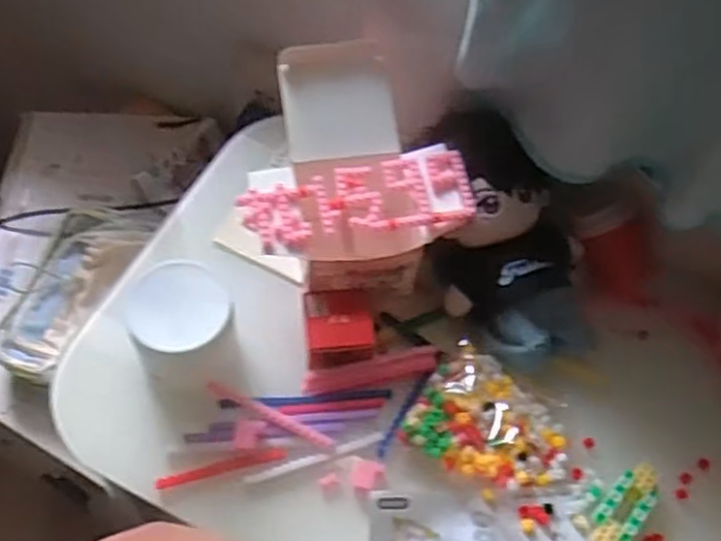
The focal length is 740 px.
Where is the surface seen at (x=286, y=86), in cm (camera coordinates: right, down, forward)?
(-6.0, -14.9, 59.9)

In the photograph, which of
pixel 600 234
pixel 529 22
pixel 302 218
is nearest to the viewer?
pixel 529 22

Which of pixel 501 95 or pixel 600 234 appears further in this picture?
pixel 600 234

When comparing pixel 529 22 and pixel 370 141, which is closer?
pixel 529 22

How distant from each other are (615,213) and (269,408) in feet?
1.072

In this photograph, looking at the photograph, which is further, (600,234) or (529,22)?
(600,234)

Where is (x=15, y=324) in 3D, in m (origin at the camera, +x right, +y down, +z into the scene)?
(-0.351, 0.055, 0.749)

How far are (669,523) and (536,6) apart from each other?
15.41 inches

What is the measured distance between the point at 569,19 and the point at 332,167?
0.203m

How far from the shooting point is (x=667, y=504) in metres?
0.569

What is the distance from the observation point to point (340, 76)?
61.1 centimetres

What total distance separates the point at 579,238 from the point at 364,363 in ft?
0.700

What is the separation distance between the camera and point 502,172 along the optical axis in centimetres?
60.9

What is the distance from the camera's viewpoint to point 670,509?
1.855 ft

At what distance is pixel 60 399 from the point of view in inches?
22.76

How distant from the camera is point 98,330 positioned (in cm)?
60.9

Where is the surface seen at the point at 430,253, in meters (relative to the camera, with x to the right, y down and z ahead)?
(0.058, -0.014, 0.609)

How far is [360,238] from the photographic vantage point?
0.646 m

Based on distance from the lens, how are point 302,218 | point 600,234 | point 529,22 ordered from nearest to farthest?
1. point 529,22
2. point 302,218
3. point 600,234

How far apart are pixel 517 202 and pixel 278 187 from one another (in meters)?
0.188

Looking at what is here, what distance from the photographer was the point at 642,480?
556 millimetres

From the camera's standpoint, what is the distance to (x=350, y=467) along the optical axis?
556mm
